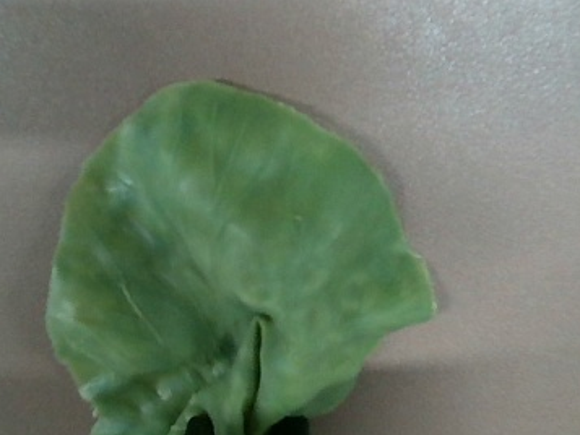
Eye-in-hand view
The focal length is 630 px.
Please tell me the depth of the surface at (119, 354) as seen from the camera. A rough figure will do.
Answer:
5 in
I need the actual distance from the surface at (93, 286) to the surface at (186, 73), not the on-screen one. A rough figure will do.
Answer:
2 in
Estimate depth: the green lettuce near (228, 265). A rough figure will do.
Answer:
5 in
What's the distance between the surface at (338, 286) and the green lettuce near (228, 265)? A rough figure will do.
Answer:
1 in
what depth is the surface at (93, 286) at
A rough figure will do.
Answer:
5 in
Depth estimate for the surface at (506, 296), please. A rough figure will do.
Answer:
6 in
